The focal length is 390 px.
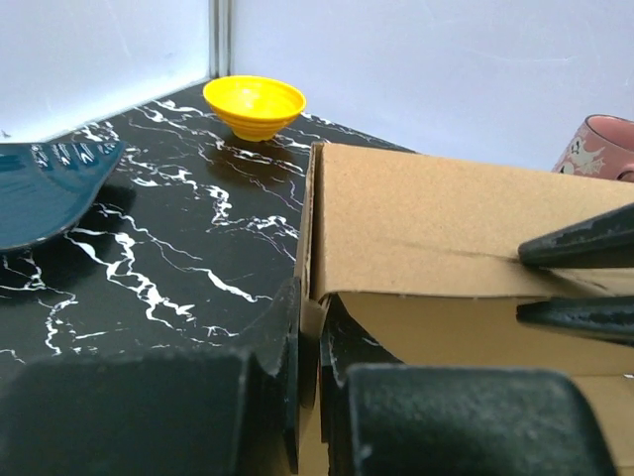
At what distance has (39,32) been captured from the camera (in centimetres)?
40.3

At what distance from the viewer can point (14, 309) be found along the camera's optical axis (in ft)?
0.867

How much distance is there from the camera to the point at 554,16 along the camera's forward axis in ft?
1.462

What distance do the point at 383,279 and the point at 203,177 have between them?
0.368 m

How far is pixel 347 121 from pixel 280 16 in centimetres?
18.8

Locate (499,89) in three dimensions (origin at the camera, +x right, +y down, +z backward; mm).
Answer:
(241, -202, -510)

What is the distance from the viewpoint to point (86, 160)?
370 mm

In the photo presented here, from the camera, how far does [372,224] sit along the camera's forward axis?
0.100 metres

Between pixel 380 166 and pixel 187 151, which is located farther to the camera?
pixel 187 151

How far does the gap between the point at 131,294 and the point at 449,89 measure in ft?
1.575

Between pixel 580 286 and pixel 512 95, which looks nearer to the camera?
pixel 580 286

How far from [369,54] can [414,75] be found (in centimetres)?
7.3

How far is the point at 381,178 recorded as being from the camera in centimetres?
11.6

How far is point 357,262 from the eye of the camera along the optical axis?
0.294 ft

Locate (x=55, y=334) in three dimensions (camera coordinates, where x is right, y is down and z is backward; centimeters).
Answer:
(-17.6, 6.2, -25.6)

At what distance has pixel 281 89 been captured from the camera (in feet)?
1.678

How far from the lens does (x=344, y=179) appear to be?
11.2cm

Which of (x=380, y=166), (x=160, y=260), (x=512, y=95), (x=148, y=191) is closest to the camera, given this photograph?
(x=380, y=166)

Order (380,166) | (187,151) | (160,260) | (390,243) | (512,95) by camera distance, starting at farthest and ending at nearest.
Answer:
(512,95) → (187,151) → (160,260) → (380,166) → (390,243)

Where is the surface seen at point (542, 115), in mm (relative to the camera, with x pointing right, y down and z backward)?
(296, -166, -505)

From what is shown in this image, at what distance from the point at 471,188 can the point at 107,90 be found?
0.532m

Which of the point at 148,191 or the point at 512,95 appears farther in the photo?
the point at 512,95

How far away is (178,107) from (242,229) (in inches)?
10.73
